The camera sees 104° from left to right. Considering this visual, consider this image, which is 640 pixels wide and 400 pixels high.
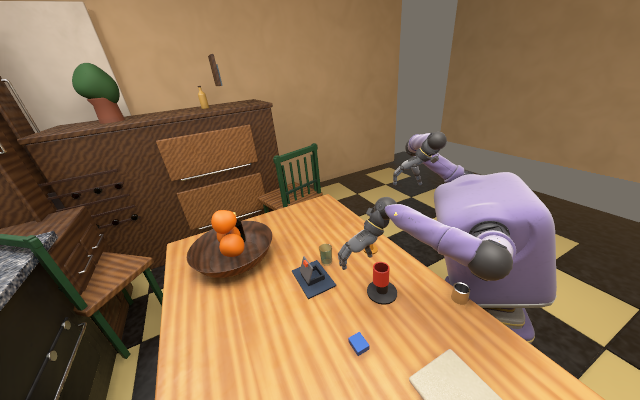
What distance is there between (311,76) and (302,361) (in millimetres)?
3268

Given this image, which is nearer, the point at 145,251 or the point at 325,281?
the point at 325,281

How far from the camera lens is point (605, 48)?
2.999 metres

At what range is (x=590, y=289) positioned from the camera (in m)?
1.796

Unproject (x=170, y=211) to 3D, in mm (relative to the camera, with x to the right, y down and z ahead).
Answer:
(-1379, 106, 2302)

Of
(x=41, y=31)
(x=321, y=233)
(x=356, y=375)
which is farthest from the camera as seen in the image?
(x=41, y=31)

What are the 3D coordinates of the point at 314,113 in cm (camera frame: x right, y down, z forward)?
(-7.7, -120.4, 347.5)

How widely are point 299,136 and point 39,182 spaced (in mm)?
2551

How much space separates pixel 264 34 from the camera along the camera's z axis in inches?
112.00

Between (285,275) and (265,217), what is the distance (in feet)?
1.813

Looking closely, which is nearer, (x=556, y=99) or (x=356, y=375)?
(x=356, y=375)

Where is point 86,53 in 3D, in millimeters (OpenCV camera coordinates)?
(-2056, -1290, 2199)

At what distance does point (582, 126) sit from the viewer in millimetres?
3367

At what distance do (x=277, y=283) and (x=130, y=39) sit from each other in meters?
2.791

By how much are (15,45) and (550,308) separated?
4479mm

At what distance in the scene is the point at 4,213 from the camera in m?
1.613

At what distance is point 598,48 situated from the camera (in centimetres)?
304.8

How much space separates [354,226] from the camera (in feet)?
4.595

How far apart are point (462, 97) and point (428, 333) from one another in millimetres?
5117

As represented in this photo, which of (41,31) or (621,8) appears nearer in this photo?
(41,31)

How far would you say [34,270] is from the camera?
1220 mm

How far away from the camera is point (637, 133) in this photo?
296.5 cm

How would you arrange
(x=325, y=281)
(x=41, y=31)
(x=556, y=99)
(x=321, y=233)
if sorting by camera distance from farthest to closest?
(x=556, y=99)
(x=41, y=31)
(x=321, y=233)
(x=325, y=281)
